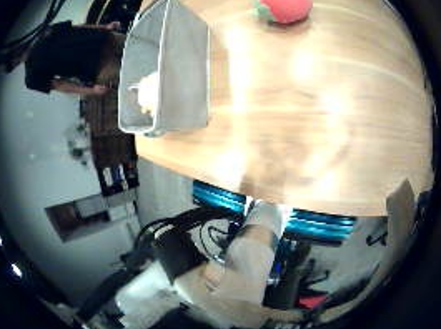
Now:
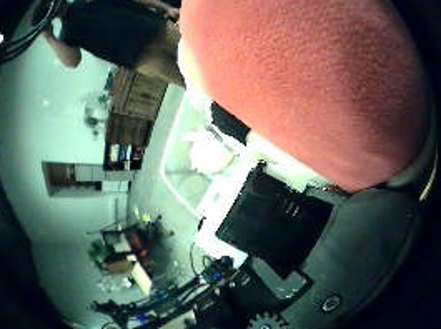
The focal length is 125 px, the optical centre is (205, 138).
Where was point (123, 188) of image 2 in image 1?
[131, 210]
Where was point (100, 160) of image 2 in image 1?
[97, 188]
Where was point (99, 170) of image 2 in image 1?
[99, 199]
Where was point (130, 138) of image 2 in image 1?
[118, 157]
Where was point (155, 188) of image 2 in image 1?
[158, 198]
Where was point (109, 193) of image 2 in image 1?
[118, 220]
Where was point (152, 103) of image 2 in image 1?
hidden
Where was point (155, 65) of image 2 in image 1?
[111, 68]
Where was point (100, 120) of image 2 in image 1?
[85, 149]
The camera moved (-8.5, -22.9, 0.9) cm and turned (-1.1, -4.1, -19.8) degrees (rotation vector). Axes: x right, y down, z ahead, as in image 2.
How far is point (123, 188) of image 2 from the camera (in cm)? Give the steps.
Match in image 1: (131, 210)
Lens distortion: too large to triangulate
Depth ~ 274.5 cm
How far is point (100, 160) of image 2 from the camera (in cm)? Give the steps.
Match in image 1: (97, 188)
Lens distortion: too large to triangulate
Depth ~ 196.8 cm
